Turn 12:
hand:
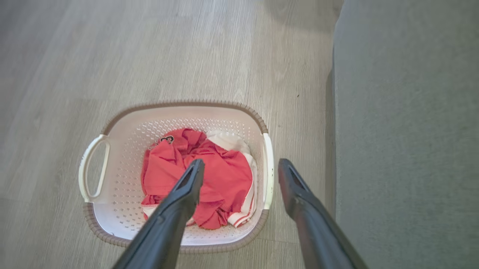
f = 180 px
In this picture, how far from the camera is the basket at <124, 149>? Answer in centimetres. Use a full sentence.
Looking through the camera, the basket at <124, 149> is about 36.6 centimeters away.
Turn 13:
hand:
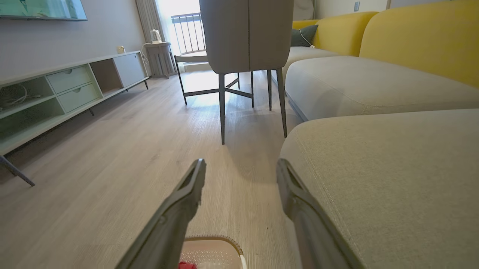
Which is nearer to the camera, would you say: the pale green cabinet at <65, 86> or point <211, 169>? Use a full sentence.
Weighing the pale green cabinet at <65, 86> against point <211, 169> for camera distance, the nearer is point <211, 169>.
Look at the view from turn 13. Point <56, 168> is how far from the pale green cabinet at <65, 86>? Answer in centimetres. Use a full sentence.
The distance from the pale green cabinet at <65, 86> to point <56, 168> is 74.5 centimeters.
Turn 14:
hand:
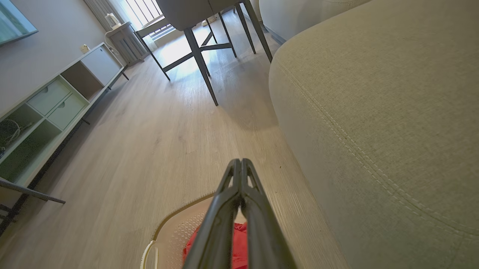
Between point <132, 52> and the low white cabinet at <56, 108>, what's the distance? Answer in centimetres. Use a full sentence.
The distance separating point <132, 52> and the low white cabinet at <56, 108> is roughly 212.6 centimeters.
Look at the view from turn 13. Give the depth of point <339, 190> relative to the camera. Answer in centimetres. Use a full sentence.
Relative to the camera, point <339, 190> sits at a depth of 30.1 centimeters.
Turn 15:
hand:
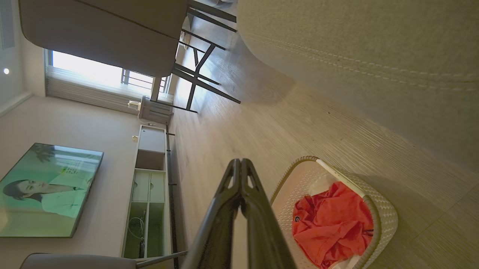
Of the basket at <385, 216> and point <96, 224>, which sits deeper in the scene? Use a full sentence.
Of the basket at <385, 216> and point <96, 224>, the one with the larger depth is point <96, 224>.
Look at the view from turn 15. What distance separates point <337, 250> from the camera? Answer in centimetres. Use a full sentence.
Relative to the camera, point <337, 250> sits at a depth of 38.7 centimeters.
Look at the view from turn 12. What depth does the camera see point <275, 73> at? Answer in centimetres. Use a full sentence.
Point <275, 73> is at a depth of 51.7 centimeters.
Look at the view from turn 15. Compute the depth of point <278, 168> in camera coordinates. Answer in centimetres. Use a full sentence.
Judging by eye, point <278, 168> is 71.8 centimeters from the camera.
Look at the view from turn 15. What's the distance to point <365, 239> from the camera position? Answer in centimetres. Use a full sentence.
The camera is separated from point <365, 239> by 34.5 centimeters.
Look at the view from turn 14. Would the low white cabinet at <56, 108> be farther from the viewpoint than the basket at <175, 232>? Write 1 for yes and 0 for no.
1
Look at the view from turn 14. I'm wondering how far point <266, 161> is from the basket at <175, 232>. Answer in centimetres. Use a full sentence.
Between the basket at <175, 232> and point <266, 161>, the distance is 36.4 centimeters.
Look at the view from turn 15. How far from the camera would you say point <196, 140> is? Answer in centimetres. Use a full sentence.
The camera sees point <196, 140> at a depth of 183.9 centimeters.
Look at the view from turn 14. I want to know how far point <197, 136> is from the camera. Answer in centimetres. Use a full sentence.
The distance between the lens and point <197, 136> is 96.3 centimeters.
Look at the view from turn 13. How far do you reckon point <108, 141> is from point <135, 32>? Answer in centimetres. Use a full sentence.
The direct distance between point <108, 141> and point <135, 32> works out to 272.4 centimeters.
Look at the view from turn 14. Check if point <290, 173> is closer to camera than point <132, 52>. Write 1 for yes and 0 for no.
1
